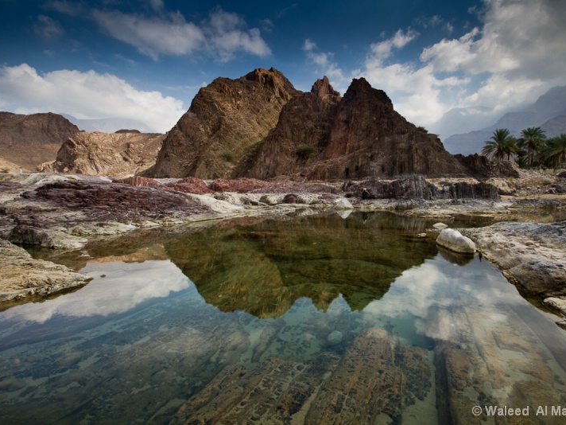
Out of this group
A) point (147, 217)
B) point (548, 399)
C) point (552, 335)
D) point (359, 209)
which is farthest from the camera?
point (359, 209)

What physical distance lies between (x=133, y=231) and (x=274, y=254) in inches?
286

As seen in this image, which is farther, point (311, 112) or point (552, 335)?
point (311, 112)

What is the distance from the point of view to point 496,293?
14.3ft

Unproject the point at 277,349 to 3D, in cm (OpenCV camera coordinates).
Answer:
(-5, 164, 314)

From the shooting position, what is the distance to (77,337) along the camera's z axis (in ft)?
11.4

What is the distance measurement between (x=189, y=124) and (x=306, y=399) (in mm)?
66541

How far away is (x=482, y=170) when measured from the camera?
36.2 m

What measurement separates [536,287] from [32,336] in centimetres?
766

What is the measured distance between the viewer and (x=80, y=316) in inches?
157

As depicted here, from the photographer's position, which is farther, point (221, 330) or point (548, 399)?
point (221, 330)

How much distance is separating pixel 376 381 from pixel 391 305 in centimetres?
190

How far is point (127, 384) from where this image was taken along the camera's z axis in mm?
2633

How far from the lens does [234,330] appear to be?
3.57 meters

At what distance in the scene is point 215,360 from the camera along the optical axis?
2961 mm

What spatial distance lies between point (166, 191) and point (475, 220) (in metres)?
19.2

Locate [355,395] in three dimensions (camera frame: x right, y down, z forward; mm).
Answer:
(665, 1660, 2331)

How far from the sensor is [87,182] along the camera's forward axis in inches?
589

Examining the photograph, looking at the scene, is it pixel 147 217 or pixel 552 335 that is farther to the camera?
pixel 147 217

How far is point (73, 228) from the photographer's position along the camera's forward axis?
10467 millimetres

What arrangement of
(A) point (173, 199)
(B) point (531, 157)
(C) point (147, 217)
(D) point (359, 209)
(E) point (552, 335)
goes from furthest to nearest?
1. (B) point (531, 157)
2. (D) point (359, 209)
3. (A) point (173, 199)
4. (C) point (147, 217)
5. (E) point (552, 335)

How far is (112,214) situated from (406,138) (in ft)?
136

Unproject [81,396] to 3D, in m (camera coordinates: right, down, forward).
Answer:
(-1.83, 1.68, 2.48)
